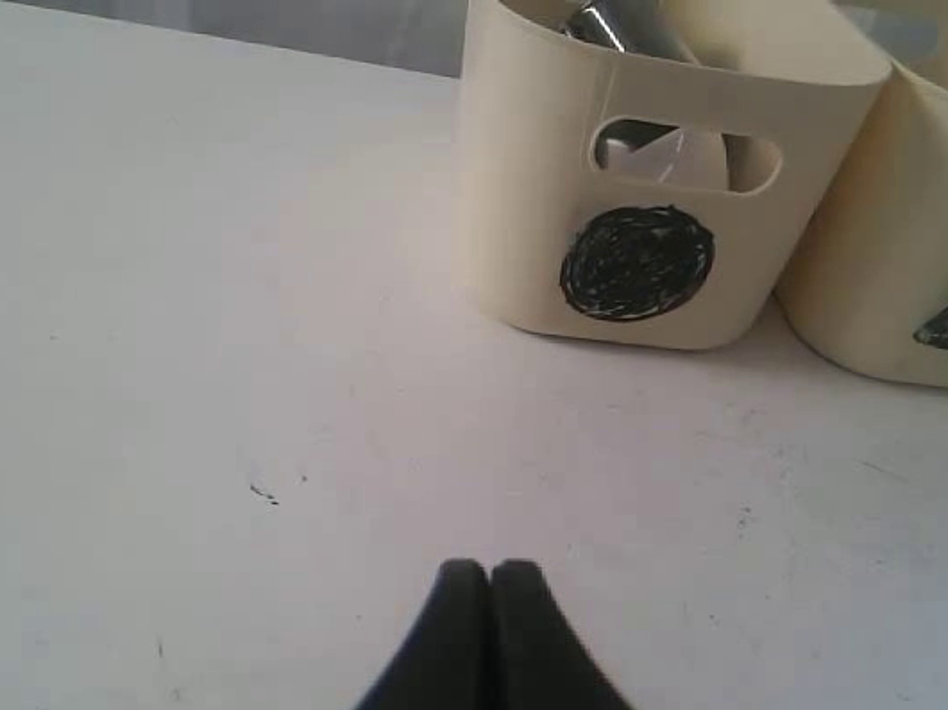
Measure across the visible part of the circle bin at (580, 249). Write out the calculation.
Physical size ≈ 15.8 cm
Opposite edges: (462, 174), (832, 174)
Size in the image = 832 - 462 = 370 px
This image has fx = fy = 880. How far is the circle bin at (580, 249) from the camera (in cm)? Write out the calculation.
Distance = focal length * physical size / size in the image = 880 * 15.8 / 370 = 37.6 cm
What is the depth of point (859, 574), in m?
0.334
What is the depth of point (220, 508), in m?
0.302
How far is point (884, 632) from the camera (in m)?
0.312
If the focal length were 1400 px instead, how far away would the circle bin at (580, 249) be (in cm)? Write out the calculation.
Distance = focal length * physical size / size in the image = 1400 * 15.8 / 370 = 59.8 cm
